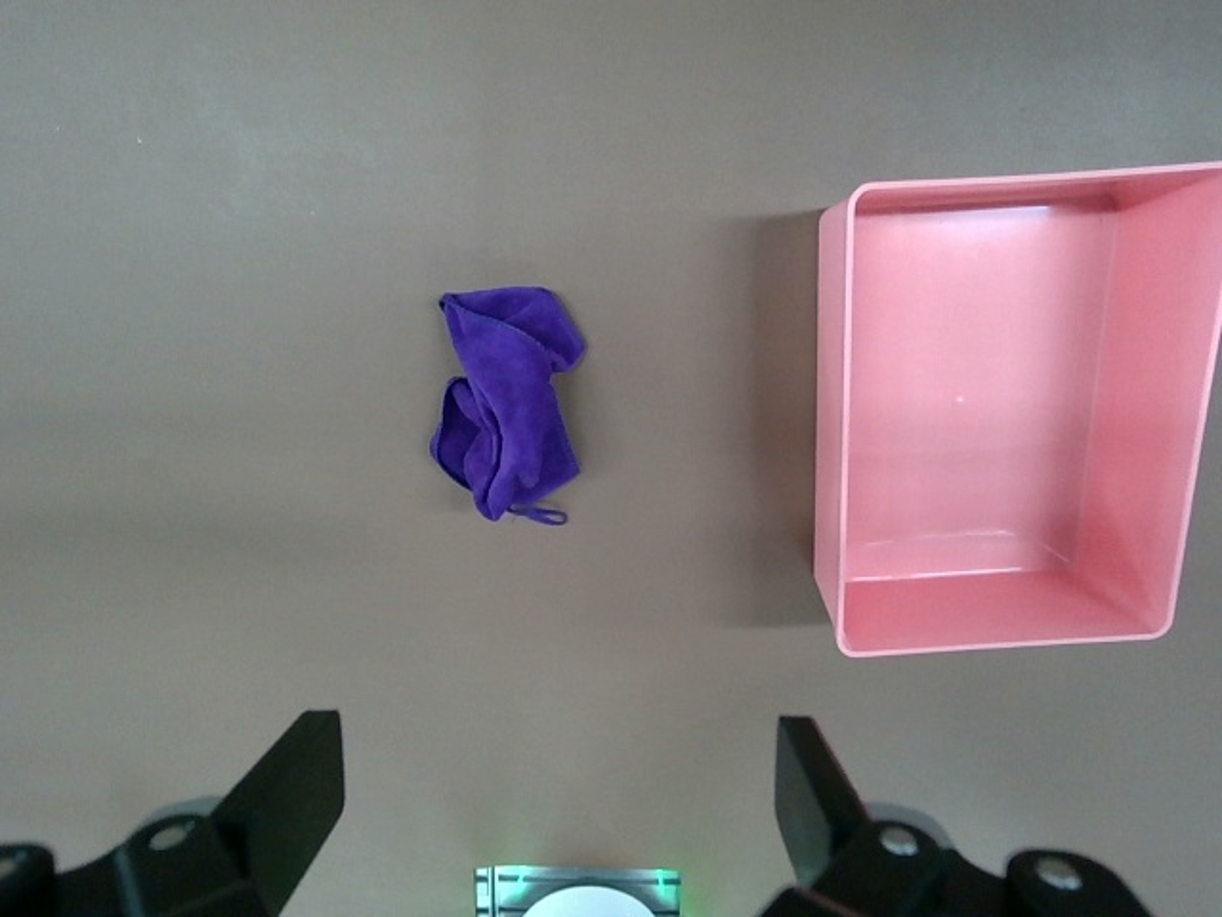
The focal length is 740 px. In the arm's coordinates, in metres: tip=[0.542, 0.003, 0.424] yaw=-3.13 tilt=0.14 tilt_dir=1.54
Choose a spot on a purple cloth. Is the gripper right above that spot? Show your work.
Purple cloth: pixel (499, 440)
Going straight down, the gripper lands at: (599, 401)
Offset right in the image ≈ -0.070 m
Offset up in the image ≈ -0.017 m
Image right, in the arm's axes = (cos(yaw), sin(yaw)) = (cos(-3.13), sin(-3.13)) = (-1.000, -0.012)
Image up, in the arm's axes = (-sin(yaw), cos(yaw)) = (0.012, -1.000)
Move = offset right × image right + offset up × image up = -0.070 × (-1.000, -0.012) + (-0.017) × (0.012, -1.000) = (0.070, 0.018) m
Target = tip + move = (0.542, 0.003) + (0.070, 0.018) = (0.612, 0.021) m
Length of the move = √(0.070² + 0.018²) = 0.072 m
Lined up (within 0.02 m)? 0.072 ≥ 0.02, so no
